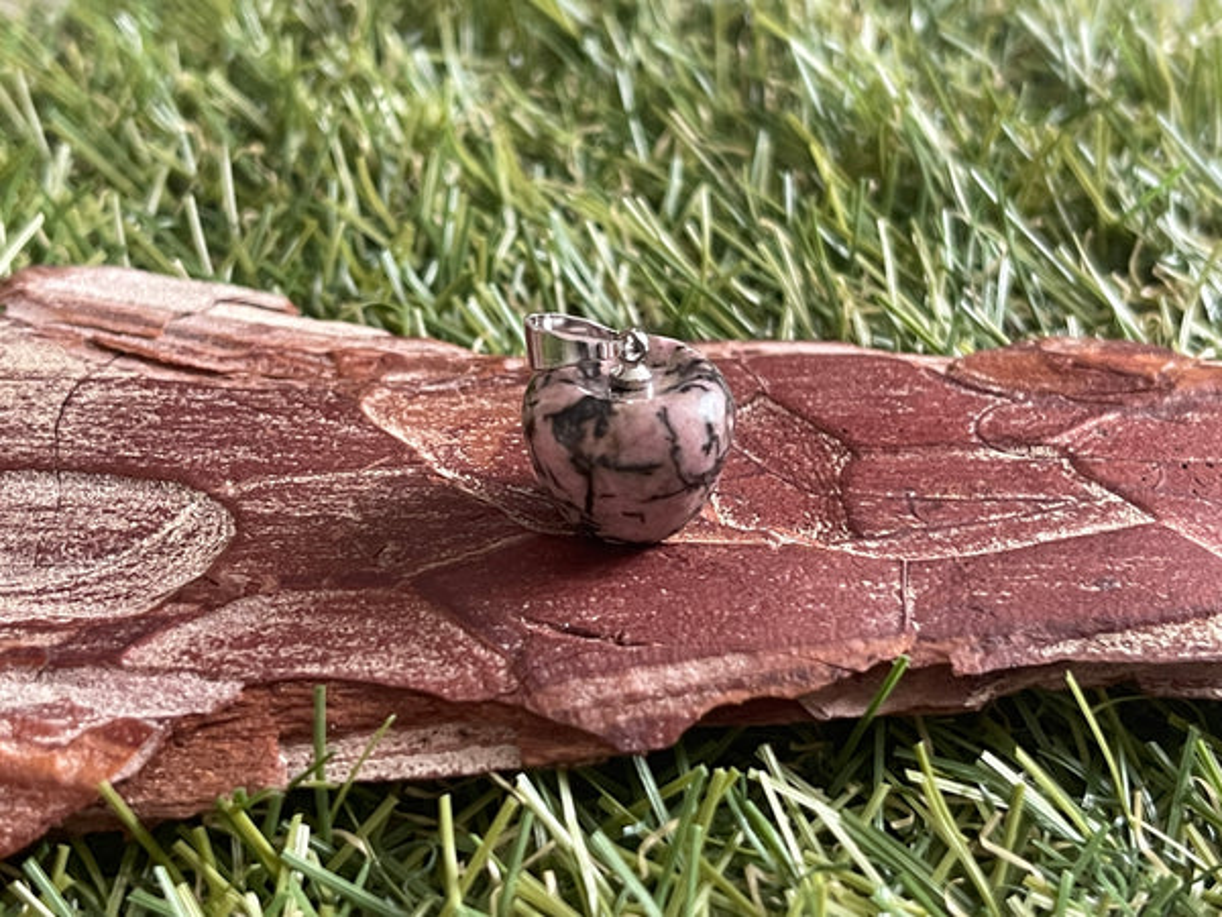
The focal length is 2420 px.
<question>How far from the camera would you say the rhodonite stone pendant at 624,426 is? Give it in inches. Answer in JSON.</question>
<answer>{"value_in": 6.7}</answer>
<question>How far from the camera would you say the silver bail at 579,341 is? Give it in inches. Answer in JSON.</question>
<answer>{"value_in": 7.0}</answer>
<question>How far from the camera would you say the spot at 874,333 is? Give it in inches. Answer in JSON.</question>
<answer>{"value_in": 9.1}</answer>
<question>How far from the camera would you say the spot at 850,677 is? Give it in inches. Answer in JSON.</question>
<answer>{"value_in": 6.7}</answer>
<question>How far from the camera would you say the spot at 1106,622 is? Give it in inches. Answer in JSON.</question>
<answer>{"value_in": 6.8}</answer>
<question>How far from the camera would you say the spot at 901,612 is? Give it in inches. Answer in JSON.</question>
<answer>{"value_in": 6.8}</answer>
